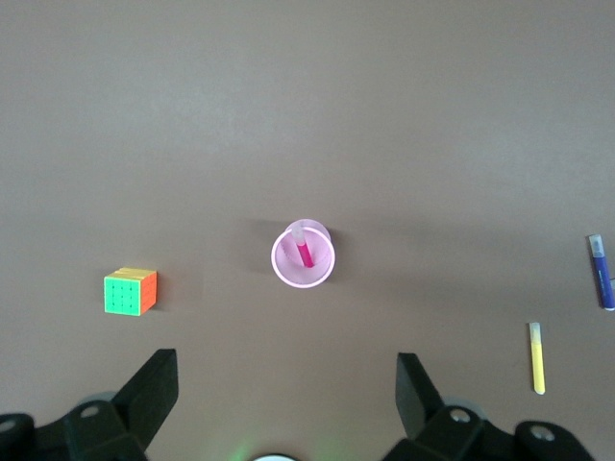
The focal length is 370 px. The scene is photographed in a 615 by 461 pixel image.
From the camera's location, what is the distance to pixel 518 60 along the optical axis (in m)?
0.56

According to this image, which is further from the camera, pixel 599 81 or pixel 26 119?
pixel 26 119

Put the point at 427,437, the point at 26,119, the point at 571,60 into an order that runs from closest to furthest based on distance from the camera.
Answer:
the point at 427,437 → the point at 571,60 → the point at 26,119

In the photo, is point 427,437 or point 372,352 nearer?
point 427,437

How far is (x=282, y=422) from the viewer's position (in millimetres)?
684

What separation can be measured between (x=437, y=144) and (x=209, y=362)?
54.0cm

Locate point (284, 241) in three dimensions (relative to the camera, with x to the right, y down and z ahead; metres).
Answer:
(-0.039, 0.011, 0.575)

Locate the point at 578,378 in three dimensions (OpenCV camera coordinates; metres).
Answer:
(0.471, 0.253, 0.646)

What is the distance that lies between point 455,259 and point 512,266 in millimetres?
97

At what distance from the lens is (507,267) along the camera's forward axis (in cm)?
61.5

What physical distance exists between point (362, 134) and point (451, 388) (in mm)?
468

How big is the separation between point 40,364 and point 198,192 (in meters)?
0.45

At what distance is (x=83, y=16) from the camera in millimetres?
570

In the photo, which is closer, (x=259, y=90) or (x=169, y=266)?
(x=259, y=90)

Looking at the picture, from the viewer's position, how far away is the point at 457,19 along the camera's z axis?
1.798 ft

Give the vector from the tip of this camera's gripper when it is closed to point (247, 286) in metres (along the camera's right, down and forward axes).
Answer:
(-0.097, 0.027, 0.475)

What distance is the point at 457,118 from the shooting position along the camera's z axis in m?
0.57

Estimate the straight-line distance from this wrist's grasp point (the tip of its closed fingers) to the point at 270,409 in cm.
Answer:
58.1

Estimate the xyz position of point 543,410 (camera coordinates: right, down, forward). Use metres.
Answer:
(0.417, 0.315, 0.660)

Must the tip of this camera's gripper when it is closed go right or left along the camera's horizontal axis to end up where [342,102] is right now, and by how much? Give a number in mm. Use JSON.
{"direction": "right", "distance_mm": 61}

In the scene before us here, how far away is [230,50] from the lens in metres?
0.57

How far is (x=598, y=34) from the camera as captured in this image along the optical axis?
1.785 feet

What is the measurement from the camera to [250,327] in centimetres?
65.3

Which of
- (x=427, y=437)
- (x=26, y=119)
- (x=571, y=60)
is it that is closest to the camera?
(x=427, y=437)

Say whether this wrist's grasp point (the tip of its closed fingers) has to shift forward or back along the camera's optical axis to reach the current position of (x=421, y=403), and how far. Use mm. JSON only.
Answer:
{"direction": "back", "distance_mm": 49}

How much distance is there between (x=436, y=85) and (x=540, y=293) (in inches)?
15.10

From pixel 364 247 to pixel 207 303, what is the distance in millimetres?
288
